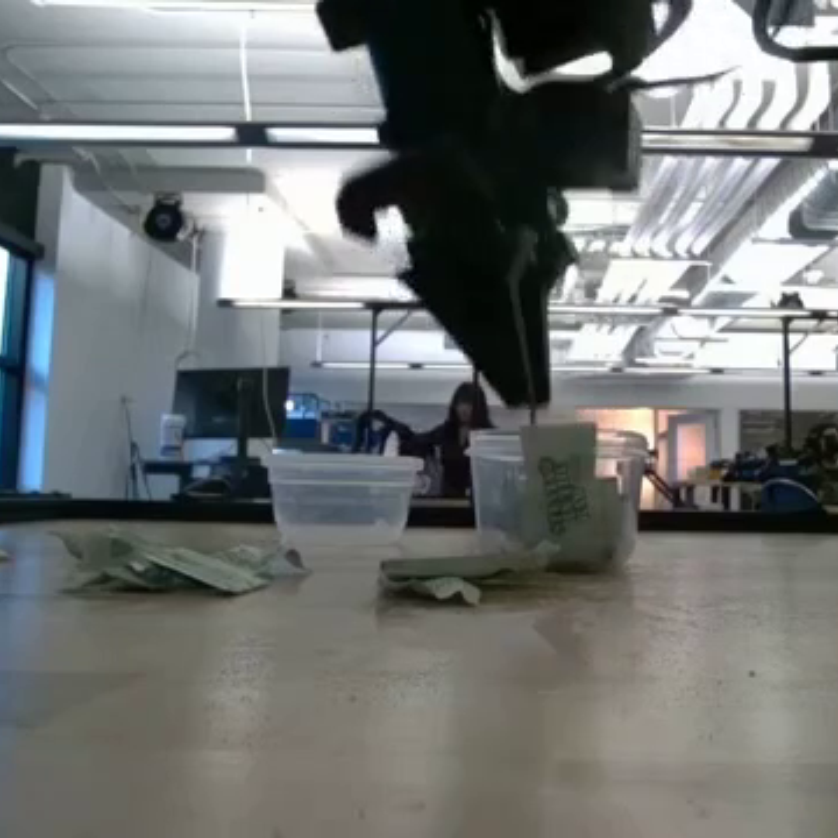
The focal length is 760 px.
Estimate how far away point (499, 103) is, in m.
0.334
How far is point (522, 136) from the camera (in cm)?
32.9
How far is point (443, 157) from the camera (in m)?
0.270
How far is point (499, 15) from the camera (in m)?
0.358
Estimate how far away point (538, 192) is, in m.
0.376
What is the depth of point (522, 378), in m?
0.338
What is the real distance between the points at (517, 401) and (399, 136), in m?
0.136
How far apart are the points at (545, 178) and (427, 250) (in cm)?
7.7
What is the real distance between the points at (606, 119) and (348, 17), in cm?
14.2
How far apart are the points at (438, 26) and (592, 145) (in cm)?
9.2
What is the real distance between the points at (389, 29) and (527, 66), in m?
0.075
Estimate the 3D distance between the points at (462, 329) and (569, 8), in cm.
15.6
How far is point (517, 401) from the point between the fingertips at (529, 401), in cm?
2.1
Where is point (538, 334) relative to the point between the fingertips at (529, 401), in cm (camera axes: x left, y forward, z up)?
-0.5, 1.7, 3.4
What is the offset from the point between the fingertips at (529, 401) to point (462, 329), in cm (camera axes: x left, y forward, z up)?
3.1, -2.5, 3.1
